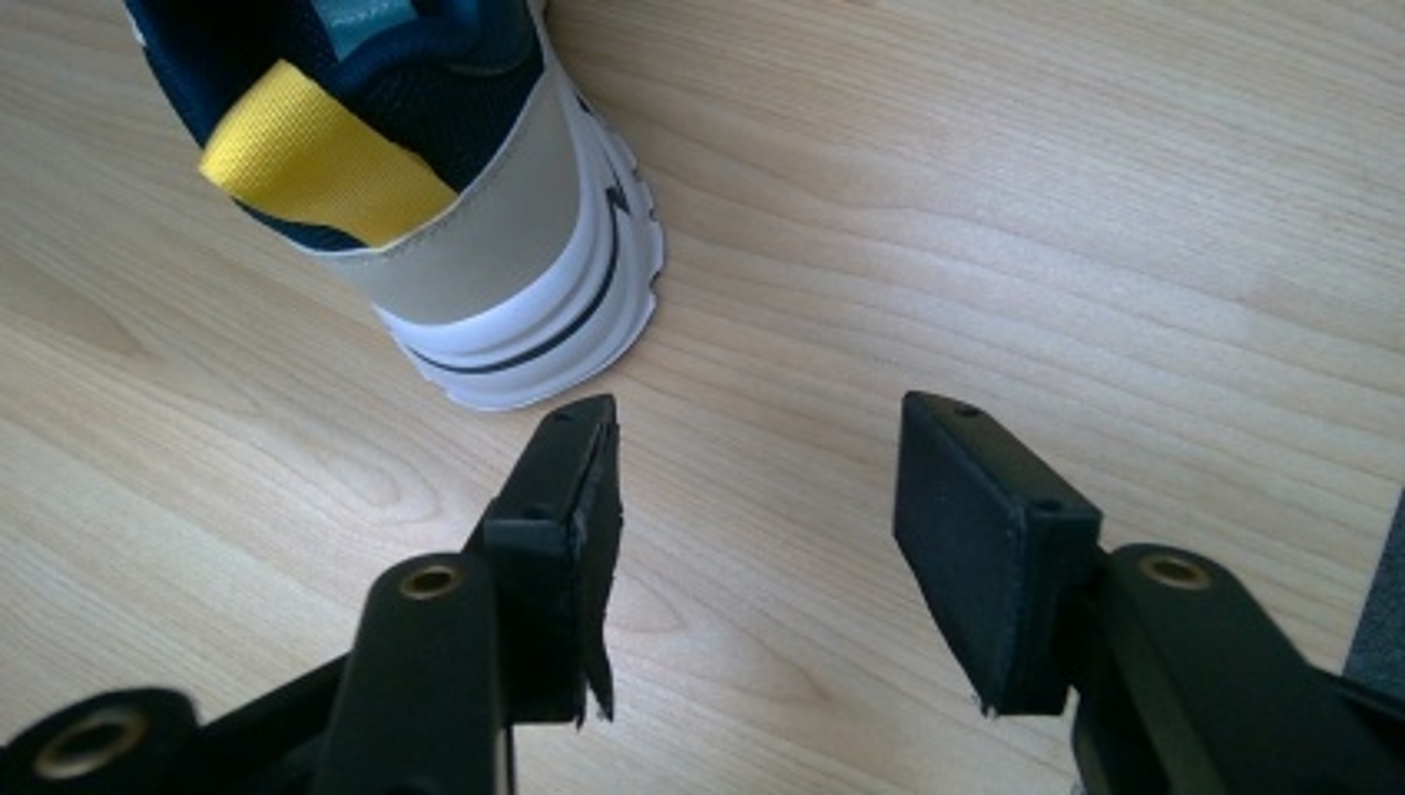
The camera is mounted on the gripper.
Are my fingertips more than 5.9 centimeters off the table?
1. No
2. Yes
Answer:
2.
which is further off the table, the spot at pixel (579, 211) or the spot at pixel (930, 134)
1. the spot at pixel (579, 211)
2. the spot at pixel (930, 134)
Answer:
1.
